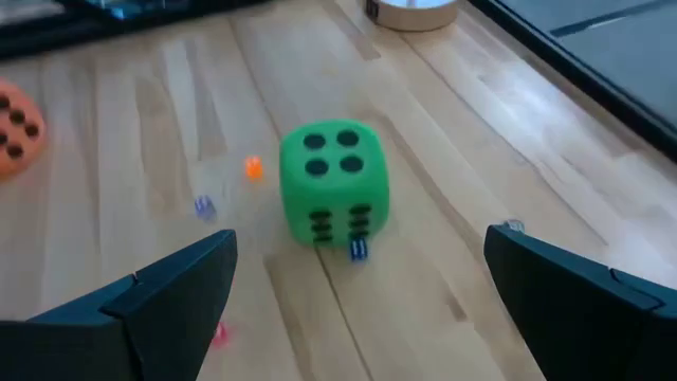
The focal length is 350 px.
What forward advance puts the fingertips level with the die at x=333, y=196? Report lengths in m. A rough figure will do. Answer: 0.12 m
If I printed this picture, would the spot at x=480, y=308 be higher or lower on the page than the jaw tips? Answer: lower
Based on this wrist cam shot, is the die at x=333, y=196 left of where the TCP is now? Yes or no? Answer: yes
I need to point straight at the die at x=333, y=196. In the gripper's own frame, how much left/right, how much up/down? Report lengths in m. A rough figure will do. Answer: 0.01 m to the left / 0.03 m down
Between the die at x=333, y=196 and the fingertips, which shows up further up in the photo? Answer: the die at x=333, y=196
